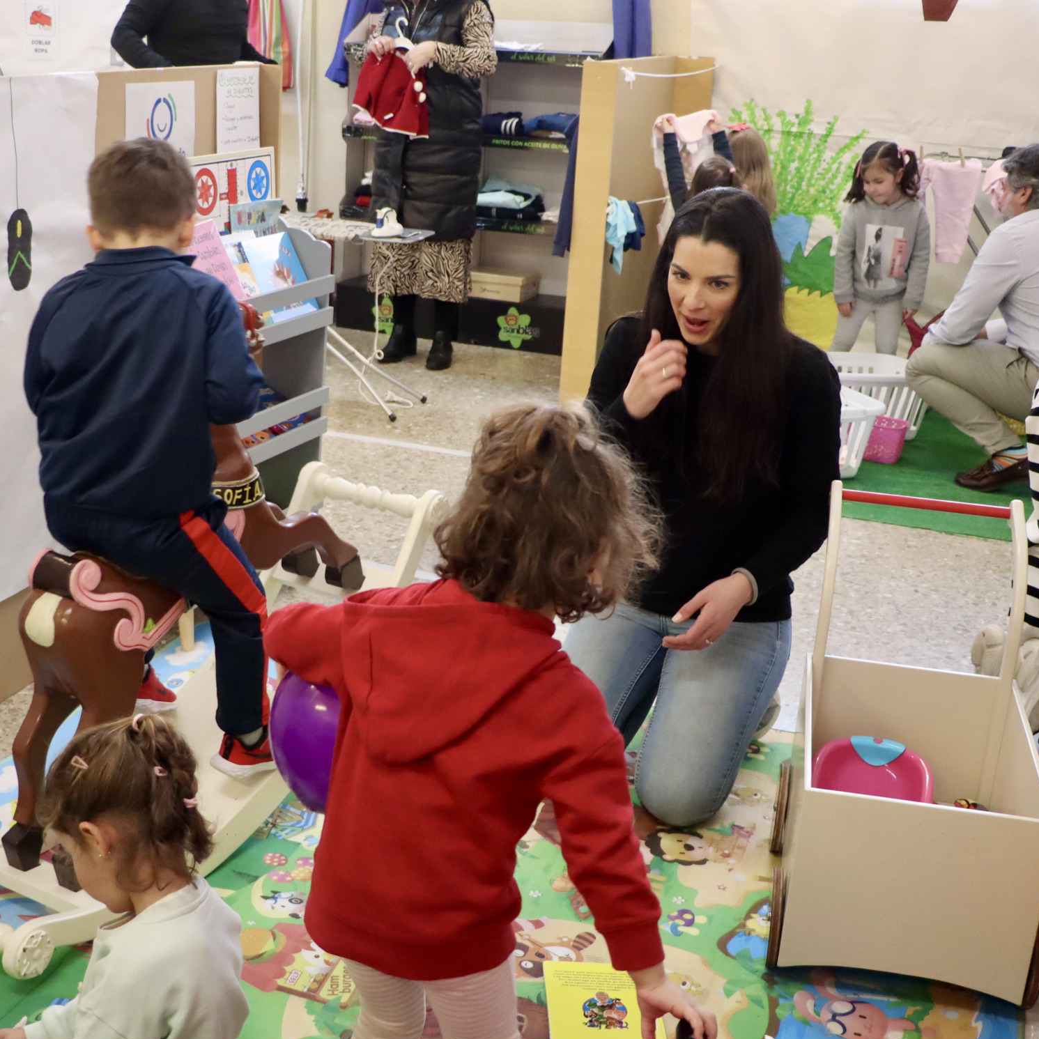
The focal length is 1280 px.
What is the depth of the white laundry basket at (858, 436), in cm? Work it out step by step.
Edges: (874, 398), (840, 477)
Physical size ~ 30.8 cm
Apparent size = sqrt((874 - 840)**2 + (477 - 398)**2) = 86 px
Depth = focal length * physical size / apparent size = 1280 * 30.8 / 86 = 458.4 cm
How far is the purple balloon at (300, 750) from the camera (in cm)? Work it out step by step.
Edges: (325, 685), (308, 808)
Physical size ~ 17.3 cm
Apparent size = sqrt((325 - 308)**2 + (808 - 685)**2) = 124 px
Depth = focal length * physical size / apparent size = 1280 * 17.3 / 124 = 178.6 cm
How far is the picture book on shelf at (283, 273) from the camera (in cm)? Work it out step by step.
Edges: (265, 235), (292, 318)
Physical size ~ 24.1 cm
Apparent size = sqrt((292 - 265)**2 + (318 - 235)**2) = 87 px
Depth = focal length * physical size / apparent size = 1280 * 24.1 / 87 = 354.6 cm
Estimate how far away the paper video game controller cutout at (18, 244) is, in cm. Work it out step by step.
Edges: (19, 207), (19, 290)
Physical size ~ 18.1 cm
Apparent size = 290 - 207 = 83 px
Depth = focal length * physical size / apparent size = 1280 * 18.1 / 83 = 279.1 cm
